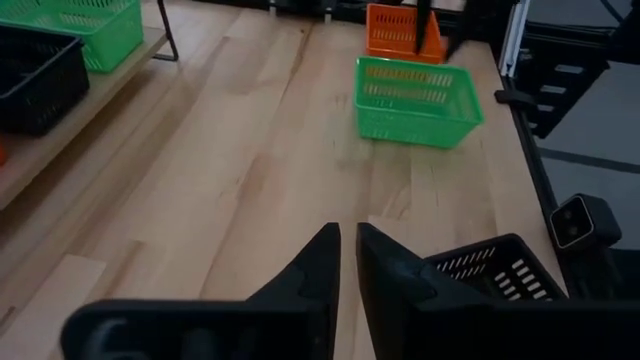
Prompt: To centre the black basket at <43, 71> in the shot, which way should the camera pan, left or right? Answer in JSON.
Response: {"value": "left"}

Prompt: If the camera swivels sideways, in which direction, left or right, does the black basket at <43, 71> get centred before it is lost? Answer in JSON.
Response: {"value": "left"}

